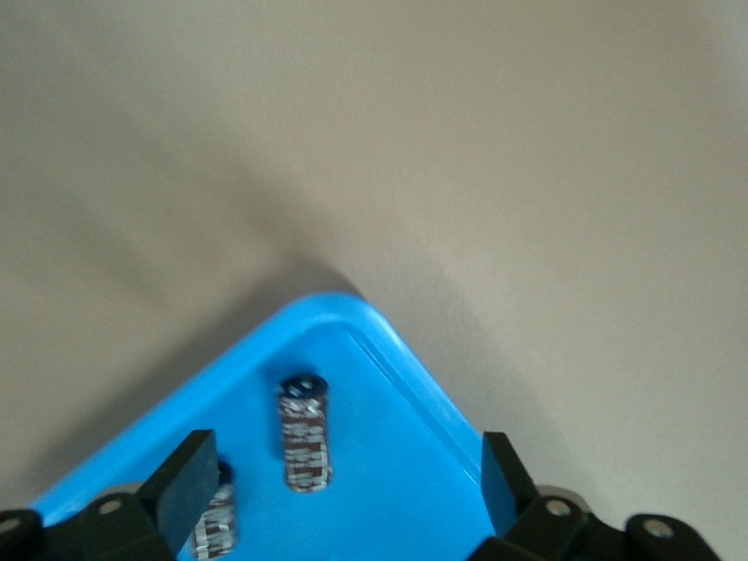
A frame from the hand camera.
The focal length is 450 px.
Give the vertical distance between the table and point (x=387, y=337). It's 3.1 centimetres up.
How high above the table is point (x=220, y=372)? It's 3.2 centimetres up.
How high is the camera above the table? The camera is at 24.7 centimetres.
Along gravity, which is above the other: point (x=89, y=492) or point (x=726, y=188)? It's point (x=89, y=492).
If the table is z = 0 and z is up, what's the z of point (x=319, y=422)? It's 2.2 centimetres up.
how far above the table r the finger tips The tips are 10.6 centimetres up.
